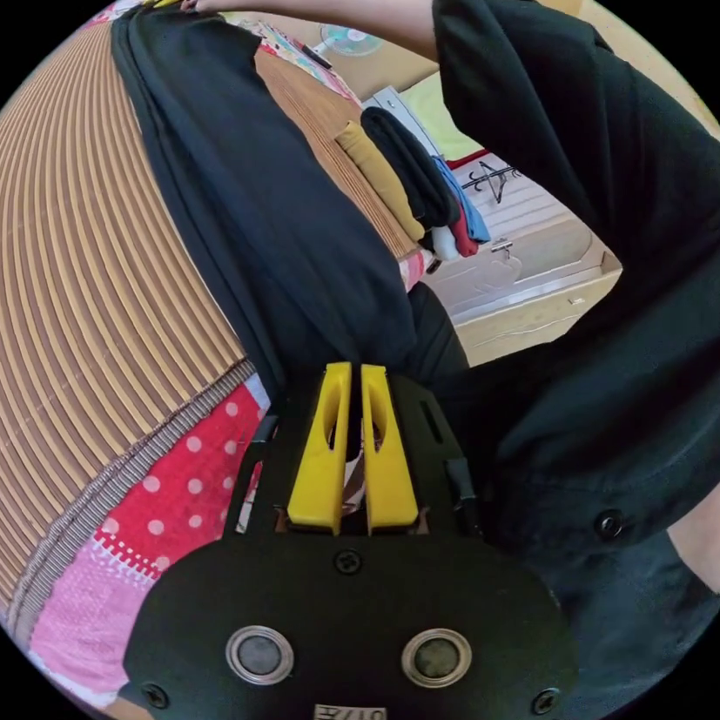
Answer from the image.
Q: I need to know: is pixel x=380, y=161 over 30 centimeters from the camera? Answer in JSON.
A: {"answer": true}
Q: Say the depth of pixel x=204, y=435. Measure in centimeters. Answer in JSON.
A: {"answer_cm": 11.9}
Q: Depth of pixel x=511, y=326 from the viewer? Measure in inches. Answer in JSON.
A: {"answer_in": 62.1}
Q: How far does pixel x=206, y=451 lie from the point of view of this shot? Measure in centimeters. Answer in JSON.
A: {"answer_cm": 11.9}
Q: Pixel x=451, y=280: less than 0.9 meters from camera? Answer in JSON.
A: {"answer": false}
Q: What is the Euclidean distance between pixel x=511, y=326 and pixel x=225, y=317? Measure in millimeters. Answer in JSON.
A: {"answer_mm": 1870}
